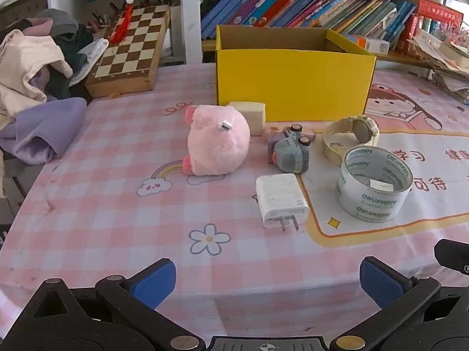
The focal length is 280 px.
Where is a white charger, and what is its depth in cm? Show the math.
Location: (281, 201)
Edge pixels: (275, 174), (289, 227)
Apparent span = sqrt((289 - 275)^2 + (227 - 174)^2) = 55 px
True span ≈ 5.7 cm
Distance from the camera = focal length * true span / apparent span = 280 * 5.7 / 55 = 29.0 cm
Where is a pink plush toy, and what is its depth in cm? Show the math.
Location: (217, 139)
Edge pixels: (215, 175), (218, 105)
Apparent span = sqrt((218 - 215)^2 + (175 - 105)^2) = 70 px
True span ≈ 7.8 cm
Distance from the camera = focal length * true span / apparent span = 280 * 7.8 / 70 = 31.2 cm
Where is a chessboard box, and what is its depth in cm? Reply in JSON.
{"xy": [132, 52], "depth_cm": 49.1}
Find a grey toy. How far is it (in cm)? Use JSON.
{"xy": [293, 154], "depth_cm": 31.4}
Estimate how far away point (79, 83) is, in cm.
44.5
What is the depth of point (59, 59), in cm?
35.4
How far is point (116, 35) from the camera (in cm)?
50.5
